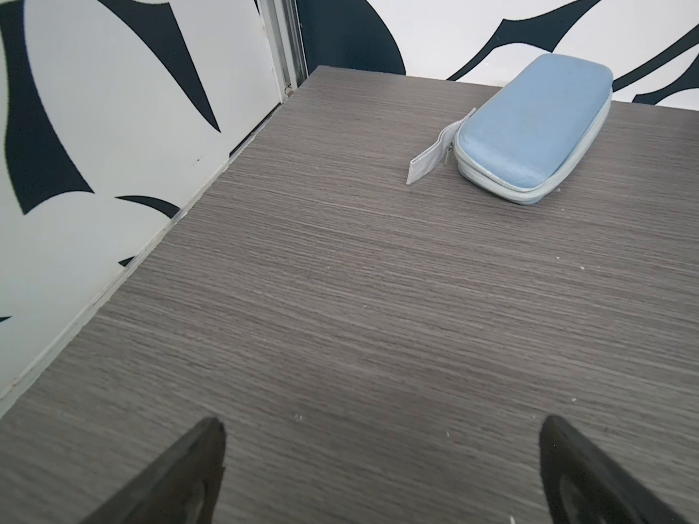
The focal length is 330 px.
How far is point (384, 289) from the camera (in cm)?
20.3
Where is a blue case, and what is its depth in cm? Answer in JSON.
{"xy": [522, 142], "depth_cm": 23.9}
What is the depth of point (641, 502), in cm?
6.3
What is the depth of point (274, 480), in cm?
14.1
